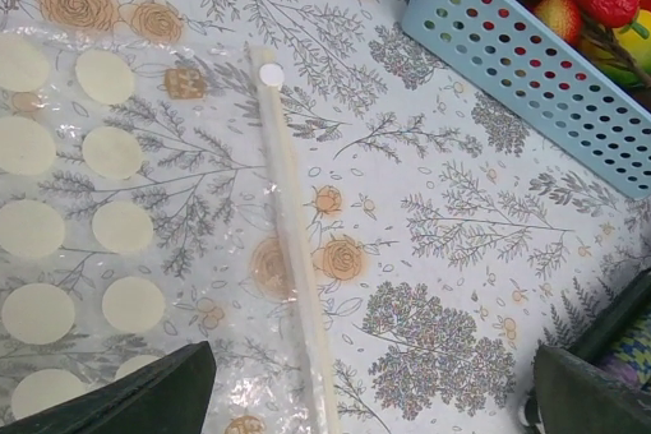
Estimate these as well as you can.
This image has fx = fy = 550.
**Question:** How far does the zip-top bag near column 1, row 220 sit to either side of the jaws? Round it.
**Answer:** 18 centimeters to the left.

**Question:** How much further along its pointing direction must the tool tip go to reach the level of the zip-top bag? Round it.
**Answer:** About 11 centimeters.

